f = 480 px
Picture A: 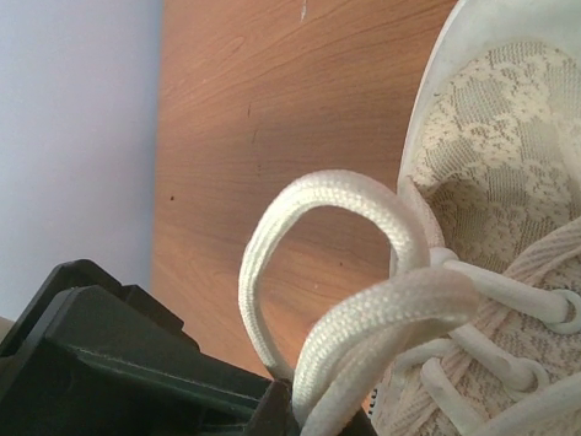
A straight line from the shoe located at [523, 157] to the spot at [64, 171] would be 27 in long.
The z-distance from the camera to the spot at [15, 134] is 26 in.
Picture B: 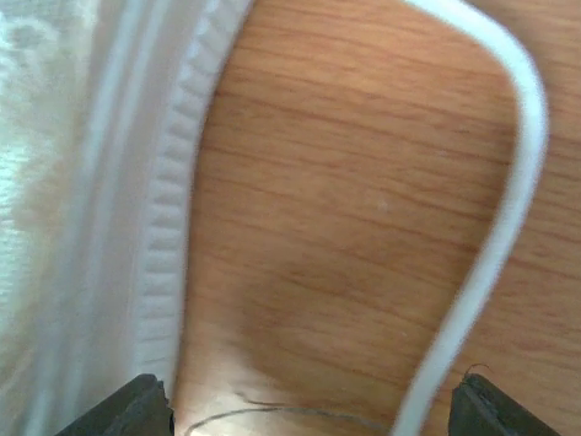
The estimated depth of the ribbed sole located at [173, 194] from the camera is 4 in.
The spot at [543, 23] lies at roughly 4 in from the camera.
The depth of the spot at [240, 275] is 5 in.
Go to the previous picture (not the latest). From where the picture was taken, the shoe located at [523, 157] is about 4 in away.
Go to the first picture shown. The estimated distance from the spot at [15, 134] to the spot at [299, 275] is 21 in.
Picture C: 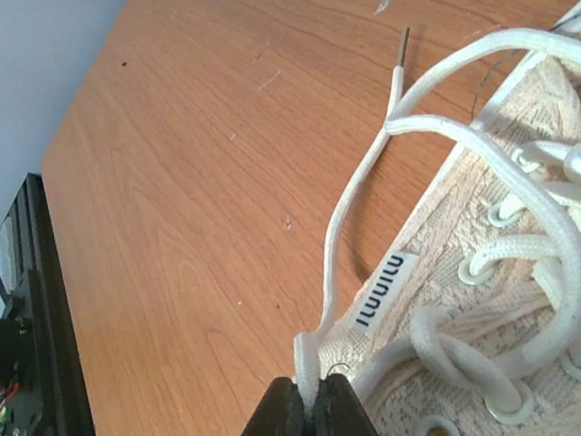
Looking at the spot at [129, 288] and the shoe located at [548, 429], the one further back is the spot at [129, 288].
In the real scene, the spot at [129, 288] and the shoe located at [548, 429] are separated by 12 in, point to point.
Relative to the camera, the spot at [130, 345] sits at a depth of 13 in.
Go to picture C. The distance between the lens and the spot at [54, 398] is 15 in.
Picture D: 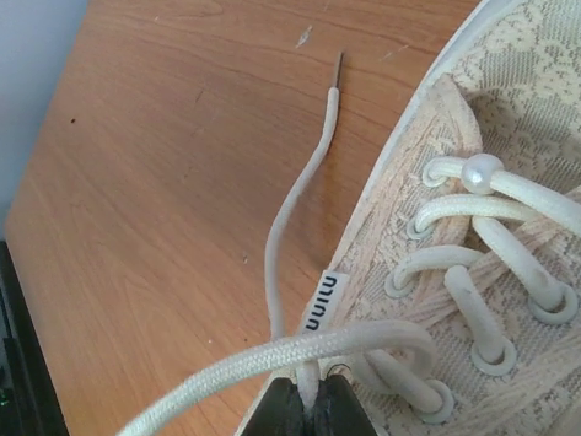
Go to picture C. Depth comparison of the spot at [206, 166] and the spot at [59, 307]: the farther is the spot at [59, 307].
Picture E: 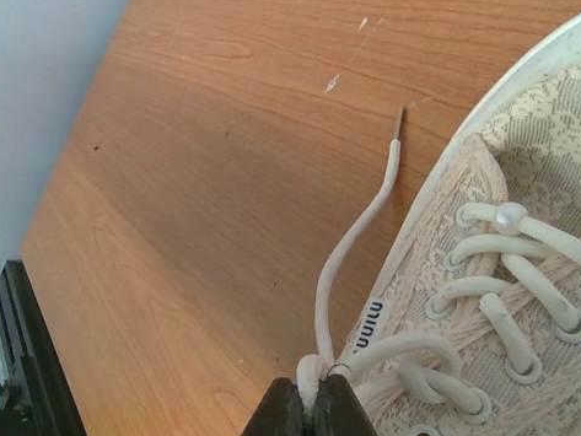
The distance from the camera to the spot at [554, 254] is 5 in.
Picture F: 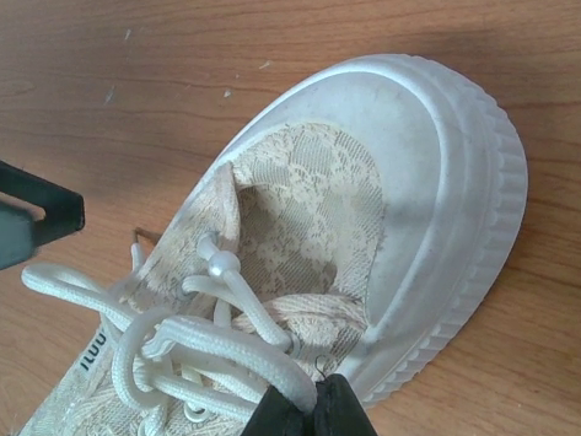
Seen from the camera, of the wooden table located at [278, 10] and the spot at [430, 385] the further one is the wooden table located at [278, 10].
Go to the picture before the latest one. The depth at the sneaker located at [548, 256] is 5 in.
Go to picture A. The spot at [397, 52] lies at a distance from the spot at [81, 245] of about 24 in.
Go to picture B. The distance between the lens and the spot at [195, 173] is 5 in.
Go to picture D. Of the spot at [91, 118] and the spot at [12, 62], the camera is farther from the spot at [12, 62].
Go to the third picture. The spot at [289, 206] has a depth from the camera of 10 in.
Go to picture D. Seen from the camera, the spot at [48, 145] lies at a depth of 22 in.
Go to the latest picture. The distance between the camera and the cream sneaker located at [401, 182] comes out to 5 in.
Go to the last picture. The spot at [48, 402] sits 7 in from the camera.
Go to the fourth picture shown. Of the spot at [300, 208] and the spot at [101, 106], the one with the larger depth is the spot at [101, 106].
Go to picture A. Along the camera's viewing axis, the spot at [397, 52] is 9 in out.
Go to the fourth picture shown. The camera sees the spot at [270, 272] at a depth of 9 in.
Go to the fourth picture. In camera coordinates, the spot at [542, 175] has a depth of 5 in.
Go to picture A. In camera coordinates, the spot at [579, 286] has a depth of 4 in.
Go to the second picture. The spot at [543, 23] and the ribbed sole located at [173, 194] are 4 in apart.
